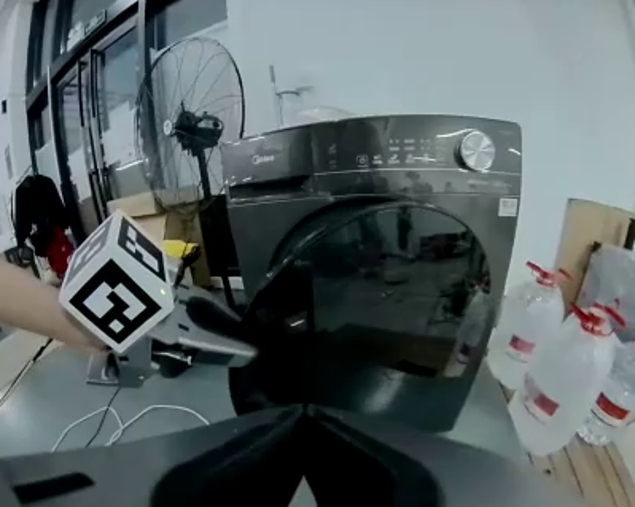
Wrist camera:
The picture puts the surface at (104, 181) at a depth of 1.866 m.
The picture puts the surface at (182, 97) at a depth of 1.489 m.
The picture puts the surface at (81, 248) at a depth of 0.147 m.
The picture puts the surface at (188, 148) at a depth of 1.013 m.
